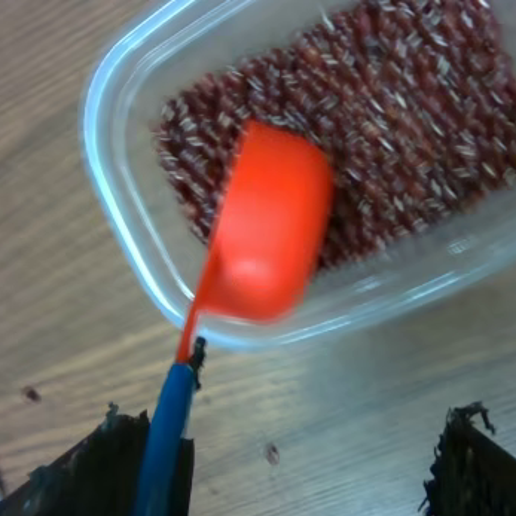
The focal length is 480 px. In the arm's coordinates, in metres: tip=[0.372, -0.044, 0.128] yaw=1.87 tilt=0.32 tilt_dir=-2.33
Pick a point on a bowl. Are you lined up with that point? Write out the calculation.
Bowl: at (189, 36)
Where the gripper would land: (344, 306)
Offset right in the picture ≈ -0.049 m
Offset up in the picture ≈ 0.100 m
Picture right, in the arm's axes = (cos(yaw), sin(yaw)) = (cos(1.87), sin(1.87)) = (-0.295, 0.956)
Picture up, in the arm's axes = (-sin(yaw), cos(yaw)) = (-0.956, -0.295)
Move = offset right · picture right + offset up · picture up = -0.049 · (-0.295, 0.956) + 0.100 · (-0.956, -0.295) = (-0.081, -0.076) m
Goal = tip + move = (0.372, -0.044) + (-0.081, -0.076) = (0.291, -0.120) m
Length of the move = √((-0.081)² + (-0.076)²) = 0.111 m
Lined up (within 0.02 m)? 0.111 ≥ 0.02, so no
